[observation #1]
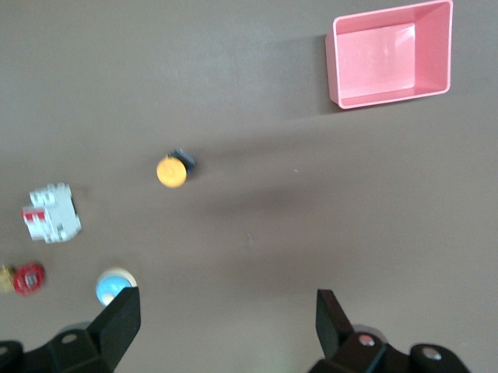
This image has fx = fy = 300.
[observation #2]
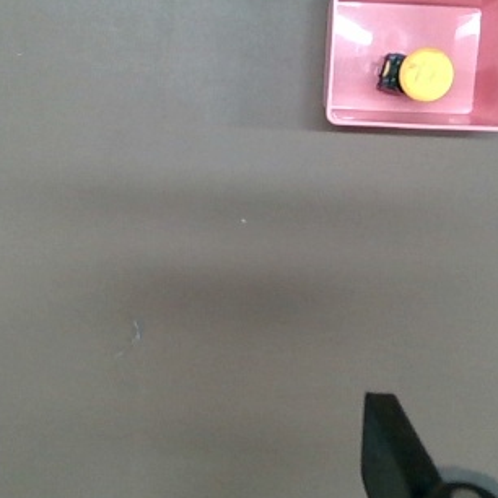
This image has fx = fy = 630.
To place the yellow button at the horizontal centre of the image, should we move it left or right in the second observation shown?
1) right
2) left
2) left
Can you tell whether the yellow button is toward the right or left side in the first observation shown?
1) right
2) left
2) left
